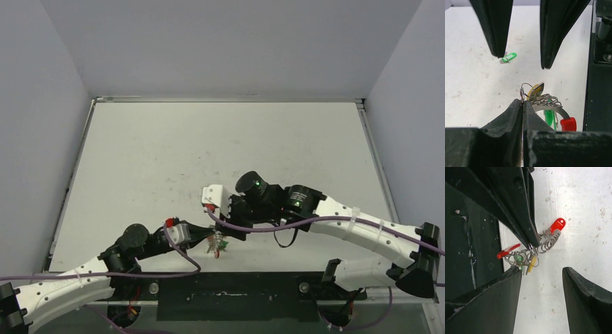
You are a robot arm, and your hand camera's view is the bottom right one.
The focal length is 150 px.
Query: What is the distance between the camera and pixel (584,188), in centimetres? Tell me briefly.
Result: Pixel (584,188) is at a depth of 31.1 cm.
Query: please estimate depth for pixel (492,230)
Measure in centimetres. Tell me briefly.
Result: The distance from the camera to pixel (492,230) is 33.1 cm.
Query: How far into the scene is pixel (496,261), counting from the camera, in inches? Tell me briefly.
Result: The z-distance from the camera to pixel (496,261) is 13.2 in.
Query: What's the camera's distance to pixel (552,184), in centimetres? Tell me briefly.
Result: The camera is separated from pixel (552,184) by 31.5 cm.
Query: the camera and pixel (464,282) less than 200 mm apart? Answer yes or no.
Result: No
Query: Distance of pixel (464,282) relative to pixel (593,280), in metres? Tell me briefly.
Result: The distance of pixel (593,280) from pixel (464,282) is about 0.285 m.
